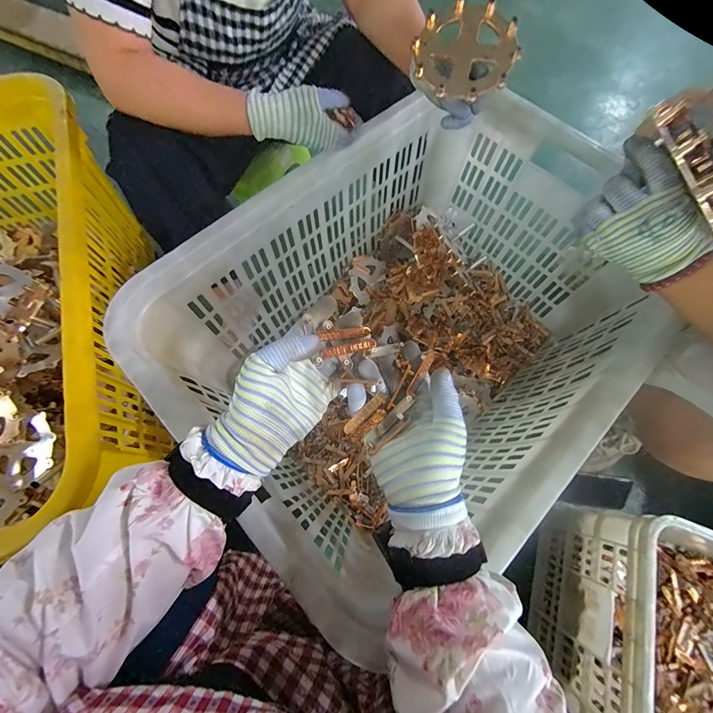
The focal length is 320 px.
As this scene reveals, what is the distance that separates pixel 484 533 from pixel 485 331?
1.886ft

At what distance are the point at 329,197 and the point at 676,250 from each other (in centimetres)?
50.5

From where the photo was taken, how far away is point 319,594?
0.336m

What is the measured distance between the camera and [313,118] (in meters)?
0.459

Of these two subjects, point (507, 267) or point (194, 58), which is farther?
point (507, 267)

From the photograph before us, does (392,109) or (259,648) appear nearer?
(259,648)

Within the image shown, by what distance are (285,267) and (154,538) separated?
0.517 m

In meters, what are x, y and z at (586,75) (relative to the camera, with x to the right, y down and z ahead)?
(0.830, -1.014, 1.143)

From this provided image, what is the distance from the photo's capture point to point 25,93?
58.9cm

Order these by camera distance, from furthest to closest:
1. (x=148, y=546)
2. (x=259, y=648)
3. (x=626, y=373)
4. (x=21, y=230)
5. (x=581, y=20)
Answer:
(x=581, y=20) > (x=21, y=230) > (x=626, y=373) > (x=259, y=648) > (x=148, y=546)

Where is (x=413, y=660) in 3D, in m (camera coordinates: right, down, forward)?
(0.042, 0.226, 0.235)

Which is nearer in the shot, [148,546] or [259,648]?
[148,546]

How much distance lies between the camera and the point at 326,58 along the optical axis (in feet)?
1.943

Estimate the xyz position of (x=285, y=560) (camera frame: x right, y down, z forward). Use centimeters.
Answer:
(-7.6, 21.7, 33.7)

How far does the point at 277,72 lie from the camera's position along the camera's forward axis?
1.980 ft

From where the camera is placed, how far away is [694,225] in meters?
0.325

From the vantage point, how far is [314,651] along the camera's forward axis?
1.243 ft

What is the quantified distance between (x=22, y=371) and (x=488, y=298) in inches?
39.16

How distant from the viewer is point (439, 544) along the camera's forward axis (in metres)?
0.260

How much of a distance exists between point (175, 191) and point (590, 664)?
1.099 meters

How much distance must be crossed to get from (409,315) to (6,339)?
2.554ft

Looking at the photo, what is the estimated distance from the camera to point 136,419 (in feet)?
1.817

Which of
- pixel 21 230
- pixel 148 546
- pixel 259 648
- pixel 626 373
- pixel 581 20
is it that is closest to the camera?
pixel 148 546
